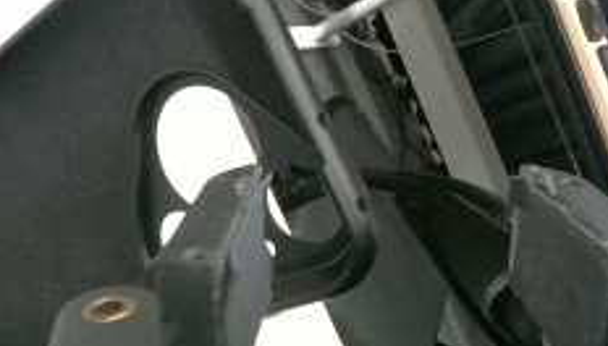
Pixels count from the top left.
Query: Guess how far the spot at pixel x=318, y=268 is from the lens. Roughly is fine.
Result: Depth: 10cm.
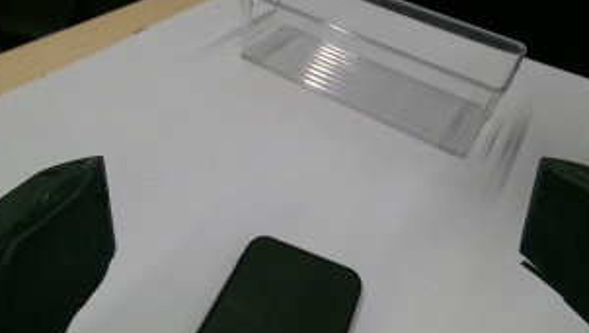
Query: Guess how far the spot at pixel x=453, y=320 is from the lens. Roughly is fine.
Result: Depth: 26cm.
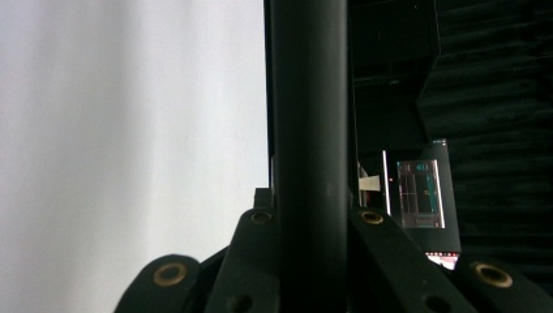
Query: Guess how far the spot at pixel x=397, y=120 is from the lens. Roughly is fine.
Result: Depth: 171cm.
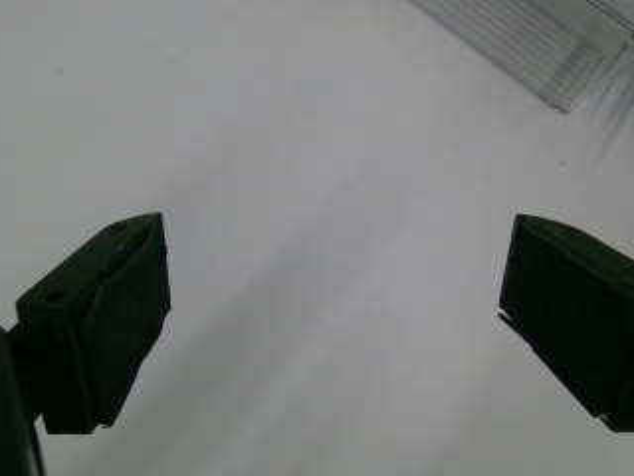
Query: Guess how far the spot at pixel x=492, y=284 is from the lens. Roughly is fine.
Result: Depth: 26cm.
